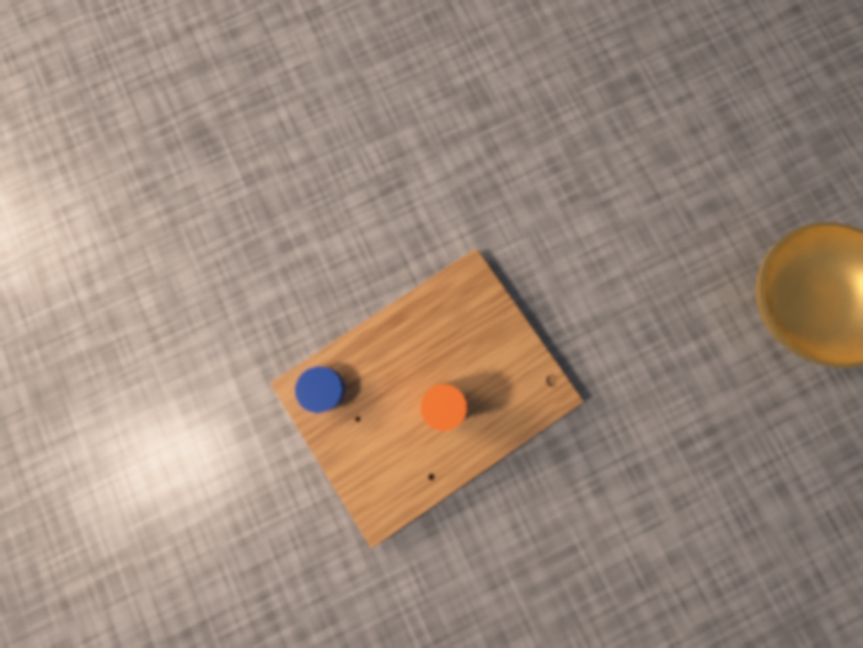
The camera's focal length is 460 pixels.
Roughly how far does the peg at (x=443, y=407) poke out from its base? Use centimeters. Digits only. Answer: 4.7
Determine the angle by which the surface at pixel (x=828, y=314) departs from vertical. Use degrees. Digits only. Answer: 90
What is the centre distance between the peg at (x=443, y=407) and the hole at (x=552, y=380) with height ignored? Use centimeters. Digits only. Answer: 7.6
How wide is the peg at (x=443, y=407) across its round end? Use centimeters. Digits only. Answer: 2.6
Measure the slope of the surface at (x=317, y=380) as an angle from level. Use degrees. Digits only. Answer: 0
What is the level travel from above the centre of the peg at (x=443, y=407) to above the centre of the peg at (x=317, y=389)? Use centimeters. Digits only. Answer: 8.1
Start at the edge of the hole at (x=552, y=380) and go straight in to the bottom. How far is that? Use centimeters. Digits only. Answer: 0.4
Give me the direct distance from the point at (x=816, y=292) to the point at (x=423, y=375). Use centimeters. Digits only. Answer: 28.7
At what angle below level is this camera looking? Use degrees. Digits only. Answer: 83
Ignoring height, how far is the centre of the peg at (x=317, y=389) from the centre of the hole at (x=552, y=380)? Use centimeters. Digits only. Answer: 15.5
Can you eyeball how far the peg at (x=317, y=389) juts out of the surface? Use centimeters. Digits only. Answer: 1.6
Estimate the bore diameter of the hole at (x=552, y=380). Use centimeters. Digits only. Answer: 0.9
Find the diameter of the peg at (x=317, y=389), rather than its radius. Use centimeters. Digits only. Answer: 3.0
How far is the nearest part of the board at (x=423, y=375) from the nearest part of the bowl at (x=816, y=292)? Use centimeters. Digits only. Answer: 13.1
